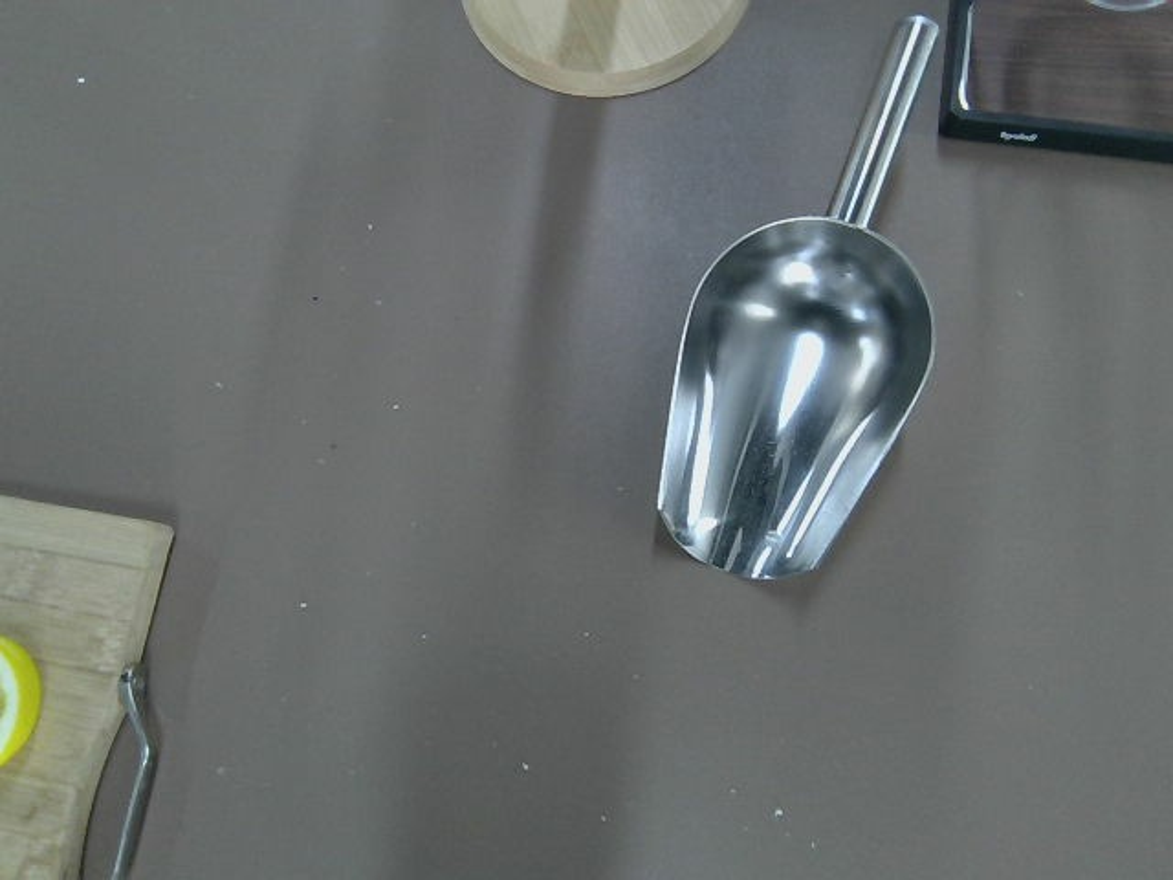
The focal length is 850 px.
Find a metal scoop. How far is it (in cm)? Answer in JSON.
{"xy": [803, 358], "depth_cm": 35.4}
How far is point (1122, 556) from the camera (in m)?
0.354
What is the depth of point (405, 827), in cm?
34.9
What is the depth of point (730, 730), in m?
0.349
